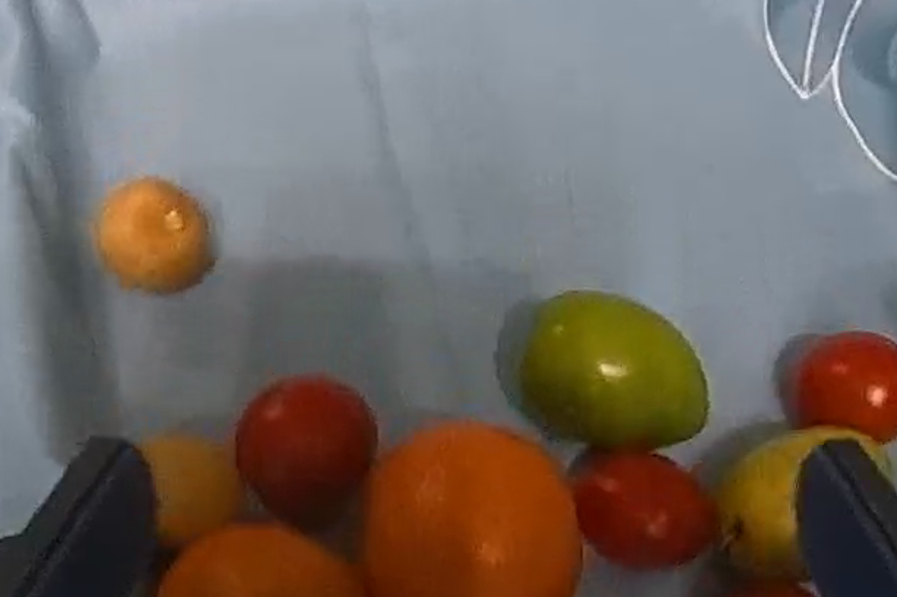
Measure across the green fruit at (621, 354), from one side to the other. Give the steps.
Real size ≈ 3.2 cm
Edge pixels: (599, 447), (635, 302)
Size in pixels = √((635 - 599)² + (447 - 302)²) = 149 px
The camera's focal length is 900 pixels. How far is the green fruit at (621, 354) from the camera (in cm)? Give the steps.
Distance from the camera = focal length × real size / size in pixels = 900 × 3.2 / 149 = 19.3 cm
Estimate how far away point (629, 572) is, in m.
0.183
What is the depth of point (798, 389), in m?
0.206
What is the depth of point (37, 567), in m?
0.080
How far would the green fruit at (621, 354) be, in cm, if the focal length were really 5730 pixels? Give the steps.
Distance from the camera = focal length × real size / size in pixels = 5730 × 3.2 / 149 = 123.1 cm
